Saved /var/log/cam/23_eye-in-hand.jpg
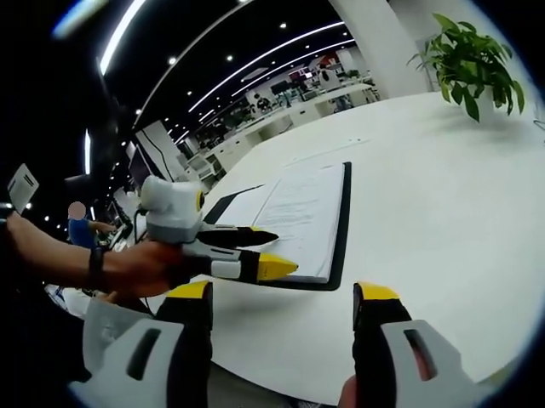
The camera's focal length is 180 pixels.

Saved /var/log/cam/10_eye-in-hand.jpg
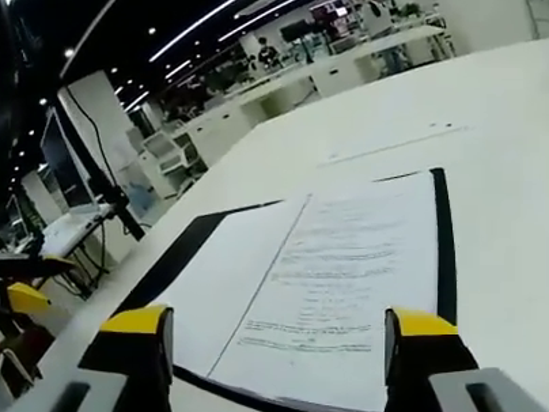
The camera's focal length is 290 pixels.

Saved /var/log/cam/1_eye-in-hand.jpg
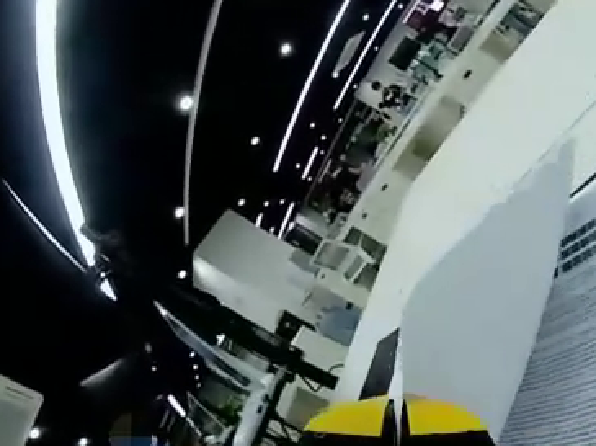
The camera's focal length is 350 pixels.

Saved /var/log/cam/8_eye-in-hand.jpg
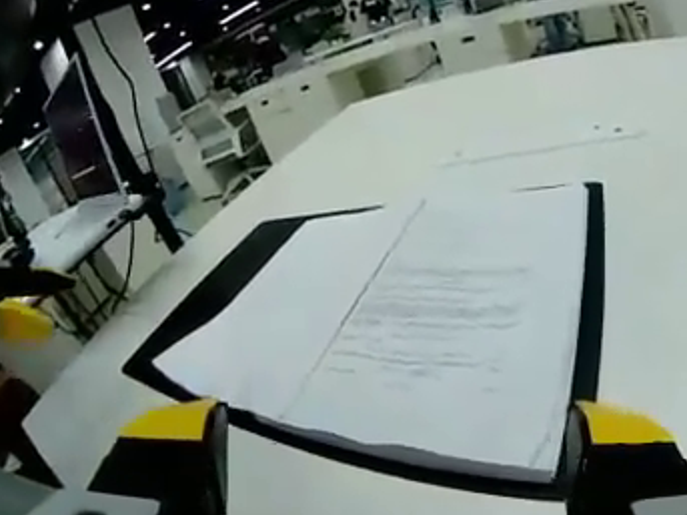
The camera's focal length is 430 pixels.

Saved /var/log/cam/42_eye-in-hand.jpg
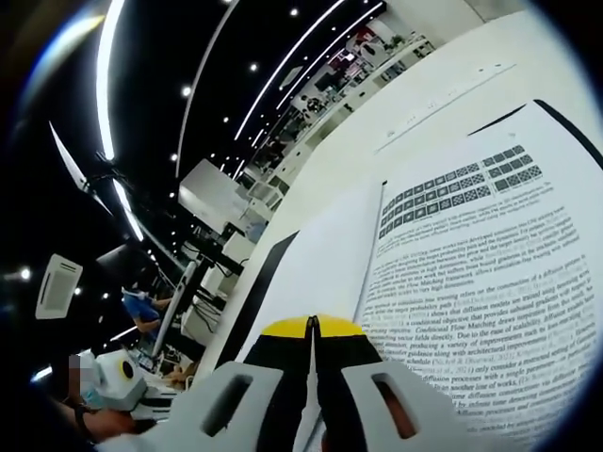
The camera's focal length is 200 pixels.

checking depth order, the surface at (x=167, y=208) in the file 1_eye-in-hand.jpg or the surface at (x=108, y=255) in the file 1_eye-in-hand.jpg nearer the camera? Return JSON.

{"value": "surface at (x=108, y=255) in the file 1_eye-in-hand.jpg"}

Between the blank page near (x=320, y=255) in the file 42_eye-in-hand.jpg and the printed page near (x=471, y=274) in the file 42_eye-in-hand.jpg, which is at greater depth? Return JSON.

{"value": "blank page"}

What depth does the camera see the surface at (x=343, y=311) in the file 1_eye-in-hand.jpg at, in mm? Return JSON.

{"value_mm": 4143}

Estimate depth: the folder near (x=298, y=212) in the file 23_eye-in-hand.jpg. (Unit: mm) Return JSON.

{"value_mm": 339}

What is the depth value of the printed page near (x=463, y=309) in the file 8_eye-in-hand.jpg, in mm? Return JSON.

{"value_mm": 303}

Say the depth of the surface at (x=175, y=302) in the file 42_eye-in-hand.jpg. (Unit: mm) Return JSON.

{"value_mm": 366}

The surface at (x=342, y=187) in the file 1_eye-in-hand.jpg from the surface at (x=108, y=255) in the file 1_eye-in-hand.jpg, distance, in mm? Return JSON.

{"value_mm": 4551}

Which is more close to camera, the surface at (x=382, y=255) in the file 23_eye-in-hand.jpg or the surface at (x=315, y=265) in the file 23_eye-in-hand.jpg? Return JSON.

{"value": "surface at (x=382, y=255) in the file 23_eye-in-hand.jpg"}

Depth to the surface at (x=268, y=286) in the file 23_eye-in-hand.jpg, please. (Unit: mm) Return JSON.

{"value_mm": 246}

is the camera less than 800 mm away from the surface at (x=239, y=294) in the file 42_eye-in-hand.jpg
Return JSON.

{"value": true}

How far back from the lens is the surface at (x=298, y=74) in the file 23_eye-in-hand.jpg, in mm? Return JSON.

{"value_mm": 4052}

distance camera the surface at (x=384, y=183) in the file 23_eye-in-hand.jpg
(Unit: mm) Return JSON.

{"value_mm": 292}

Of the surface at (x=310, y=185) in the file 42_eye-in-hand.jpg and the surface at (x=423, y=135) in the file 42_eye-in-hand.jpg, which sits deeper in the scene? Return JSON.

{"value": "surface at (x=310, y=185) in the file 42_eye-in-hand.jpg"}

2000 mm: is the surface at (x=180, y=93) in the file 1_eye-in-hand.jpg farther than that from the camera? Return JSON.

{"value": true}

